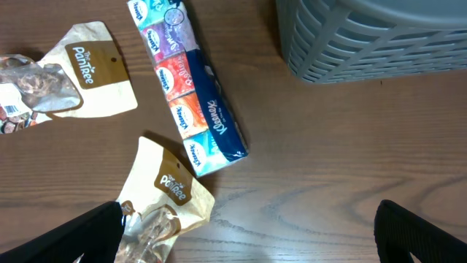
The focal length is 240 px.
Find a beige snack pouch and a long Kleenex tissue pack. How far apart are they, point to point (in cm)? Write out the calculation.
Beige snack pouch: at (166, 201), depth ≈ 33.2 cm
Long Kleenex tissue pack: at (208, 127), depth ≈ 30.5 cm
Offset across the image ≈ 12.0 cm
Depth offset = 33.2 - 30.5 = 2.7 cm
Total distance = √(offset across the image² + depth offset²) = √(12.0² + 2.7²) = 12.3 cm
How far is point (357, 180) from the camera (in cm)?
34.9
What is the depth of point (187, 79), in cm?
30.7
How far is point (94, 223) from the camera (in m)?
0.079
